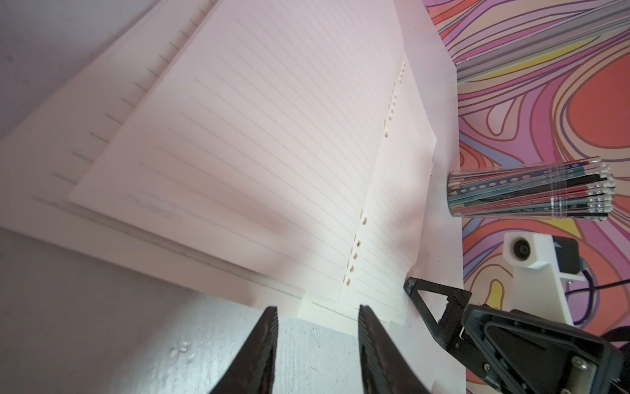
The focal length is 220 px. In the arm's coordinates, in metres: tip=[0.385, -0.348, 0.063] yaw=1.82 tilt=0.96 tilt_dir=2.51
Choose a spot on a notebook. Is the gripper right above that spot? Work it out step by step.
Notebook: at (265, 160)
Spot straight below the gripper: (259, 294)
Error right in the image ≈ -0.004 m
Error up in the image ≈ 0.070 m
Image right, in the arm's axes = (cos(yaw), sin(yaw)) = (cos(1.82), sin(1.82)) = (-0.247, 0.969)
Image up, in the arm's axes = (-sin(yaw), cos(yaw)) = (-0.969, -0.247)
Move = error right × image right + error up × image up = -0.004 × (-0.247, 0.969) + 0.070 × (-0.969, -0.247) = (-0.067, -0.021) m
New position = tip + move = (0.385, -0.348) + (-0.067, -0.021) = (0.318, -0.369) m
Distance to move = √((-0.067)² + (-0.021)²) = 0.070 m
Lined up (within 0.02 m)? 0.070 ≥ 0.02, so no
